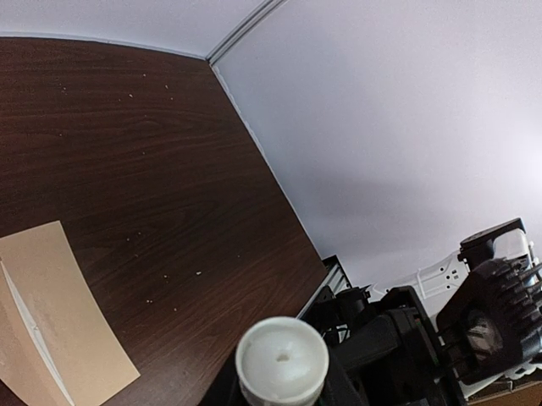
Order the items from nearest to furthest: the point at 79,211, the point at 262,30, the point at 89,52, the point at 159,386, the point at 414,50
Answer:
1. the point at 159,386
2. the point at 79,211
3. the point at 89,52
4. the point at 414,50
5. the point at 262,30

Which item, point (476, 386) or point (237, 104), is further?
point (237, 104)

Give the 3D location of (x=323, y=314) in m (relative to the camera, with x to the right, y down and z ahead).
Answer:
(0.096, 0.221, 0.584)

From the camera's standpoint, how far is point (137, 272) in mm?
351

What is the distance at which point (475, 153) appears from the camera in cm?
54.9

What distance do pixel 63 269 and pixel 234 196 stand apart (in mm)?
368

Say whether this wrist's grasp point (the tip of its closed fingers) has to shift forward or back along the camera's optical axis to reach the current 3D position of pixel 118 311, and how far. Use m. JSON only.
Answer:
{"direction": "forward", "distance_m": 0.212}

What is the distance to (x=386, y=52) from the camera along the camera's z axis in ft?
1.916

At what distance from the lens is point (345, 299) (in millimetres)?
544

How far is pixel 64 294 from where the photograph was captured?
25.8 cm

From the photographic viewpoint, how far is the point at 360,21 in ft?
1.925

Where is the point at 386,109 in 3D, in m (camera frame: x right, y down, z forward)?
(0.261, -0.247, 0.625)

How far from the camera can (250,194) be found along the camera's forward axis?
62.7cm

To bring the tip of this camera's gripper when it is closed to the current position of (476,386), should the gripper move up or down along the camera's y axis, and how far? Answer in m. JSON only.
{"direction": "down", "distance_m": 0.044}

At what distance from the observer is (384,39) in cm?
57.7

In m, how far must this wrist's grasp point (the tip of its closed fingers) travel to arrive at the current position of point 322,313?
0.529

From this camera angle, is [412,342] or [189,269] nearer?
[412,342]

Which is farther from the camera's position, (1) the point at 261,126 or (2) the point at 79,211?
(1) the point at 261,126

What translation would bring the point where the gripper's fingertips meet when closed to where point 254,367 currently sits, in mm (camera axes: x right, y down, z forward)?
(-7, -17, -35)

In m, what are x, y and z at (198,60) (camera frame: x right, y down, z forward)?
(-0.227, -0.431, 0.713)

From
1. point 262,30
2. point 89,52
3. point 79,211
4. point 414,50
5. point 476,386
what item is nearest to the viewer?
point 476,386

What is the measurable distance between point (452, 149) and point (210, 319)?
0.623 metres

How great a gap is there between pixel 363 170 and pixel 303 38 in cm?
38.9

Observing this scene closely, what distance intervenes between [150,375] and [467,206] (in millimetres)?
720

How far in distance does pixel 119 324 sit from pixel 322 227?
58.7 cm

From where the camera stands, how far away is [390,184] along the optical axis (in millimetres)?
668

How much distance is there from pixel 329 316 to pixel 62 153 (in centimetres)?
57.7
